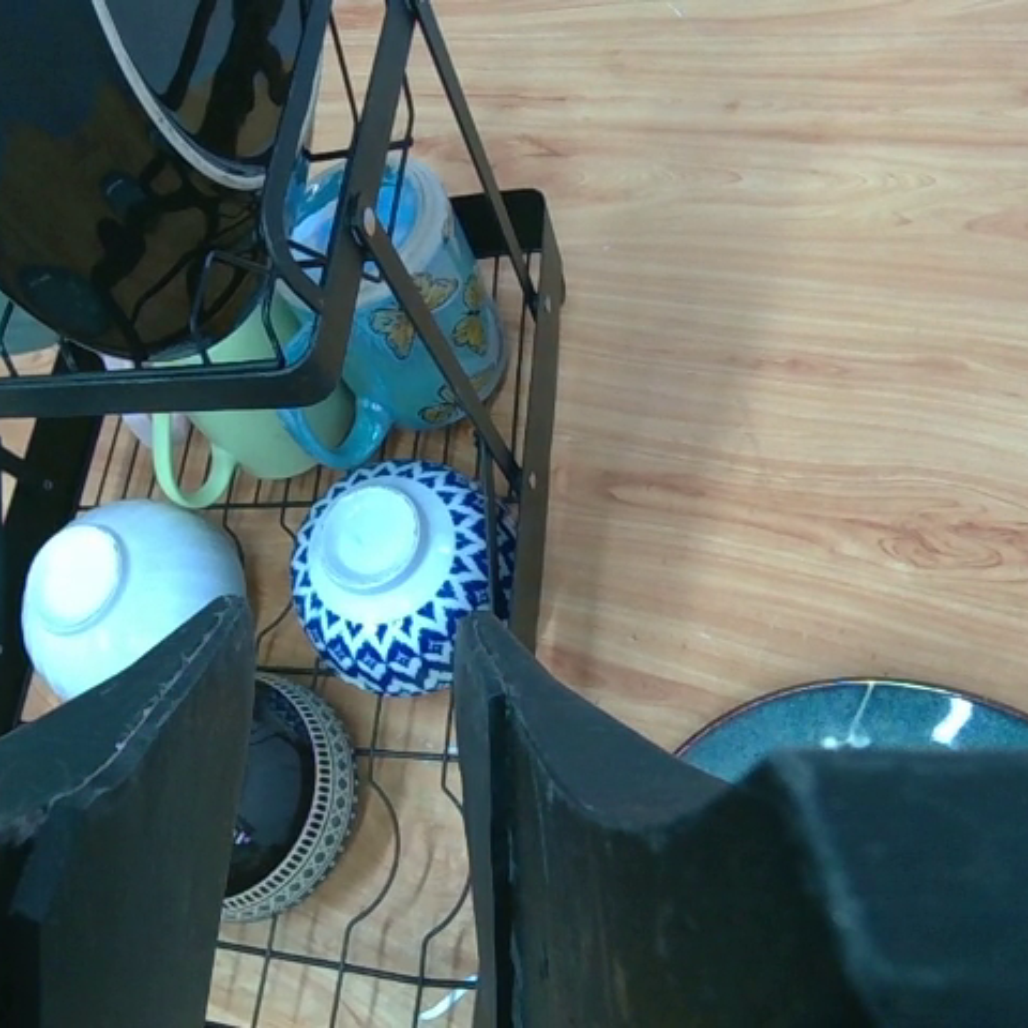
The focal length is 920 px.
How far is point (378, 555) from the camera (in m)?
0.400
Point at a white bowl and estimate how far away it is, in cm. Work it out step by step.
Position in the image: (127, 572)
Endpoints: (23, 641), (211, 525)
Size in pixels = √((211 − 23)² + (641 − 525)²) = 221 px
Real size ≈ 10.7 cm
Distance from the camera = focal length × real size ÷ size in pixels = 920 × 10.7 ÷ 221 = 44.5 cm
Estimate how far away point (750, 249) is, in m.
0.485
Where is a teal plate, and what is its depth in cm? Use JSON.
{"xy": [853, 712], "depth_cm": 36.3}
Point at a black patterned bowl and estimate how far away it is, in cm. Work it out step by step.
Position in the image: (298, 802)
Endpoints: (281, 910), (313, 692)
Size in pixels = √((313 − 281)² + (910 − 692)²) = 220 px
Real size ≈ 9.3 cm
Distance from the camera = focal length × real size ÷ size in pixels = 920 × 9.3 ÷ 220 = 38.9 cm
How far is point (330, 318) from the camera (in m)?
0.251
